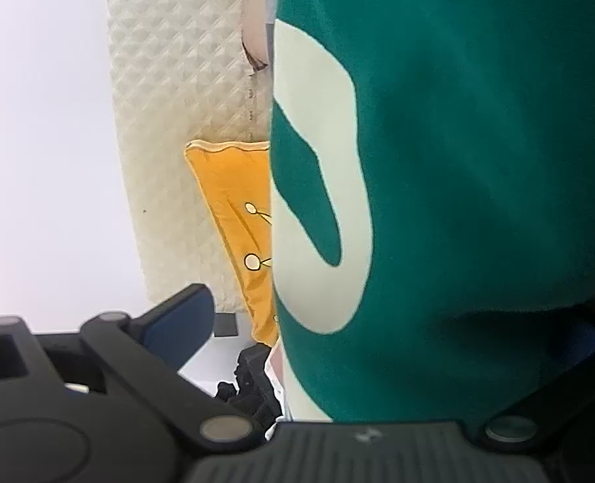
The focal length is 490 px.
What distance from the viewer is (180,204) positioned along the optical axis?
1370mm

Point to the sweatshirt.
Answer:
[527, 29]

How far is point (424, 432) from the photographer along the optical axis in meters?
0.06

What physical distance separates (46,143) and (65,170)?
10.3cm

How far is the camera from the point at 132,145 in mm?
1277

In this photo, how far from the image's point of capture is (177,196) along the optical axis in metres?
1.35

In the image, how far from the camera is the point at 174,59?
44.91 inches

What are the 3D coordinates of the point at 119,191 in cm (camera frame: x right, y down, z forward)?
(-55.0, -13.7, 141.5)

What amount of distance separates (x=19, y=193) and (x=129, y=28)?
2.270 feet

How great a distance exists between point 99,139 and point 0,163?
390 millimetres

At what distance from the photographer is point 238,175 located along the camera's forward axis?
1.17 meters

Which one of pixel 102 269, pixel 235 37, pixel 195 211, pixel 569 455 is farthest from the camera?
pixel 102 269

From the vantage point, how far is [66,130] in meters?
1.30

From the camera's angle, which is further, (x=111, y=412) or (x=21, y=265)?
(x=21, y=265)

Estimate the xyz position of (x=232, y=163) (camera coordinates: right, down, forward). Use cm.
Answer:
(-16.0, -18.7, 116.9)

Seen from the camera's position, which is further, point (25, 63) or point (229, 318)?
point (229, 318)

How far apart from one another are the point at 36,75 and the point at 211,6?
23.01 inches

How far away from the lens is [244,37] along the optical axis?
3.537ft
